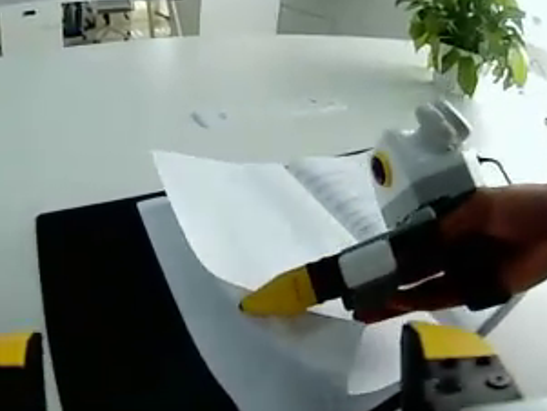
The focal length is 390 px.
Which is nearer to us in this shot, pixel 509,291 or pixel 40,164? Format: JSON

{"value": "pixel 509,291"}

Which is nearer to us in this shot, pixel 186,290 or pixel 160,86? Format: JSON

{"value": "pixel 186,290"}

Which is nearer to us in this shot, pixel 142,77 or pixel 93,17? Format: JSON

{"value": "pixel 142,77"}

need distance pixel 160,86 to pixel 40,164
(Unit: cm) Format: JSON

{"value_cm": 33.2}

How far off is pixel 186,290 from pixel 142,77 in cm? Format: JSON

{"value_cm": 57.4}

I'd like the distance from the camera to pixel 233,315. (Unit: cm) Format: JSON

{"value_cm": 30.2}

